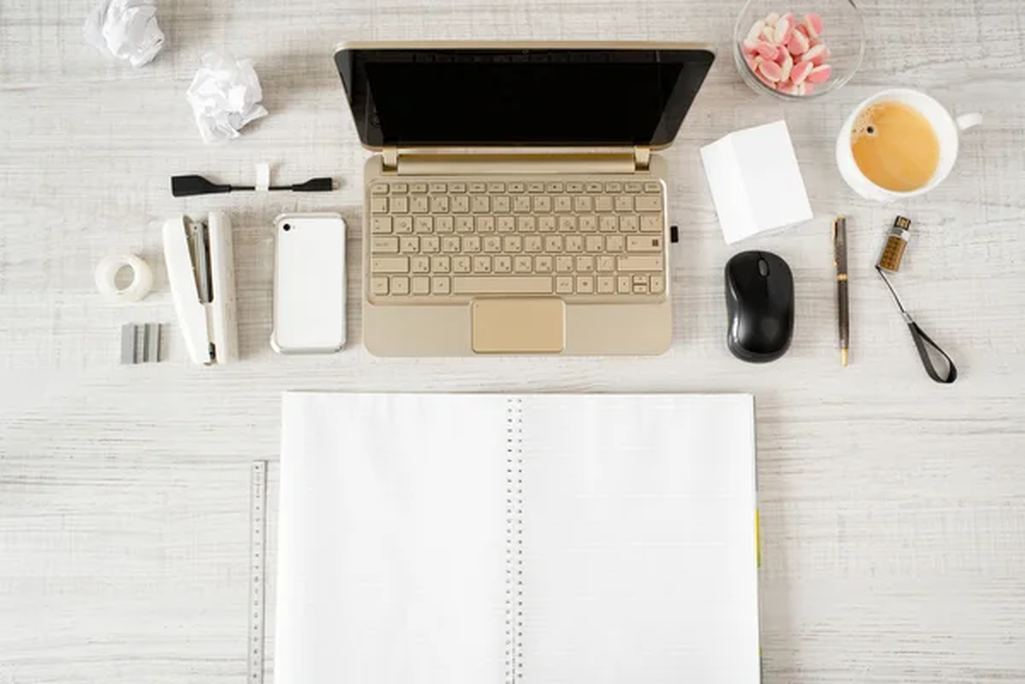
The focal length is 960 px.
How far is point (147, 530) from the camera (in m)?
0.798
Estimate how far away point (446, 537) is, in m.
0.789
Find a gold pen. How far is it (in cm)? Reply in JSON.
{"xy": [843, 284], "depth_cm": 81.3}
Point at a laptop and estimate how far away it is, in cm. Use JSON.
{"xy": [516, 194], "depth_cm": 80.2}
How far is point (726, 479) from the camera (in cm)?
78.9
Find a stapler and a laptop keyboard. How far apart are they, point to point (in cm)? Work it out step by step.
Stapler: at (204, 286), depth ~ 78.8 cm
Laptop keyboard: at (516, 238), depth ~ 79.8 cm
Difference across the image ~ 25.9 cm
Depth difference = 79.8 - 78.8 = 1.0 cm
Total distance = sqrt(difference across the image**2 + depth difference**2) = sqrt(25.9**2 + 1.0**2) = 25.9 cm
